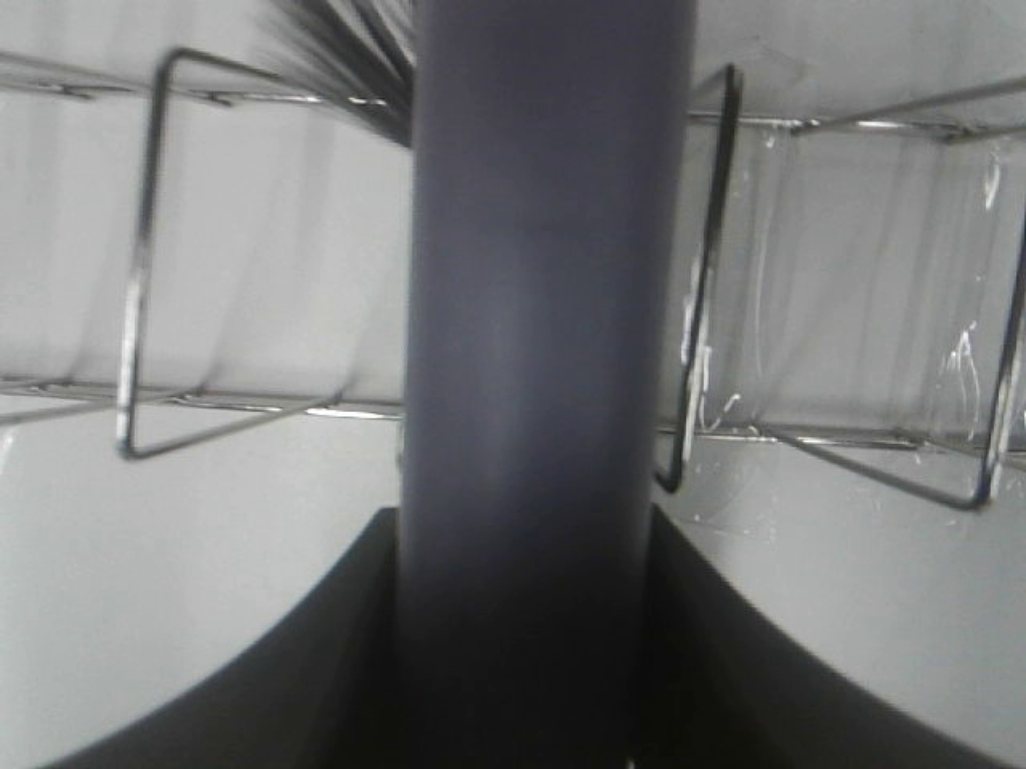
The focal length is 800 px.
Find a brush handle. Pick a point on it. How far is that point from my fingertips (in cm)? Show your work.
Where the fingertips would meet: at (514, 564), depth ≈ 12.0 cm
Brush handle: at (550, 111), depth ≈ 8.6 cm
Ahead = object depth − fingertip depth = 8.6 − 12.0 = -3.4 cm
Right of the fingertips ≈ 0.4 cm
Down from the fingertips ≈ -5.7 cm
Total distance = √(ahead² + right² + down²) = √((-3.4)² + 0.4² + (-5.7)²) = 6.6 cm
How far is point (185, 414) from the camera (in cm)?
21.5
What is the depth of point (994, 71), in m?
0.20
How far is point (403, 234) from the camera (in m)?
0.21
